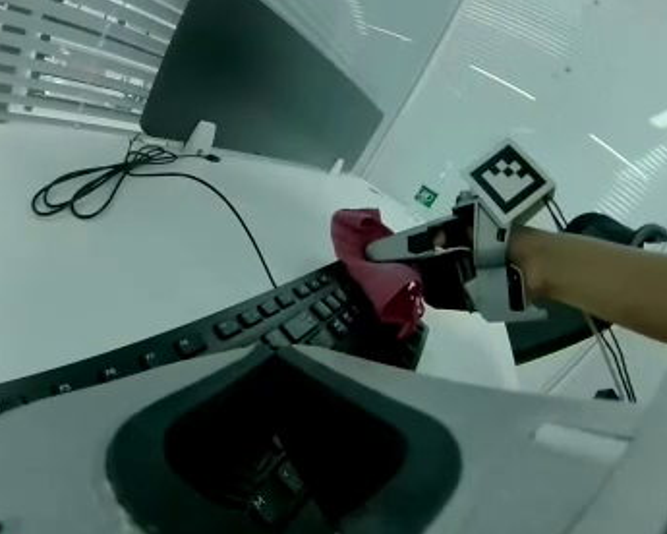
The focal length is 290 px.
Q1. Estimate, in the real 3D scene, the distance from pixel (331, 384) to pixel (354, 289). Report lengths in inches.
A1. approximately 8.4 inches

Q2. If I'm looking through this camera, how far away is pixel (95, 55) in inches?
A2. approximately 8.1 inches

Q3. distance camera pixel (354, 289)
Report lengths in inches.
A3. approximately 11.8 inches

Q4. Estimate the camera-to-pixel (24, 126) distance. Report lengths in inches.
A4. approximately 7.3 inches

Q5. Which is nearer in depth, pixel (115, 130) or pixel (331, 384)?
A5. pixel (331, 384)

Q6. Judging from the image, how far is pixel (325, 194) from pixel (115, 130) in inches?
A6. approximately 17.4 inches

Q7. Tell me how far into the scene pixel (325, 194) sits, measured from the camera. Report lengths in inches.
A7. approximately 25.0 inches

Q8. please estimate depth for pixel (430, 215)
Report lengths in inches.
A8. approximately 38.8 inches

